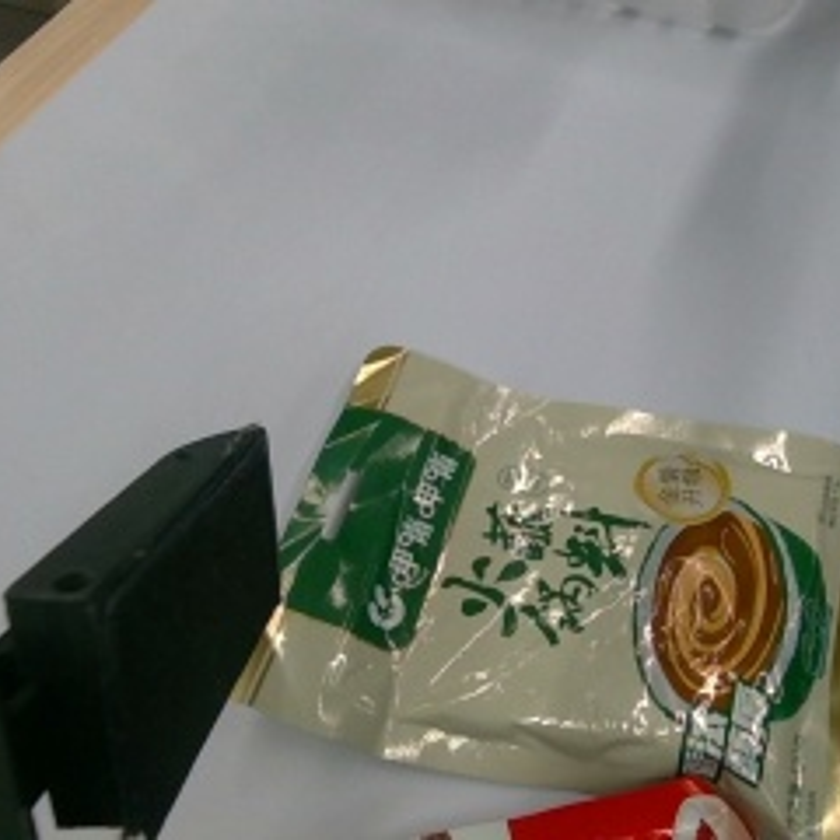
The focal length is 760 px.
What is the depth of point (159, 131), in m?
0.371
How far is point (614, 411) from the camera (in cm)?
26.7
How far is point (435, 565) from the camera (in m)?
0.244
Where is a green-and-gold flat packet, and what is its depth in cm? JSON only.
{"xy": [579, 586], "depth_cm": 22.9}
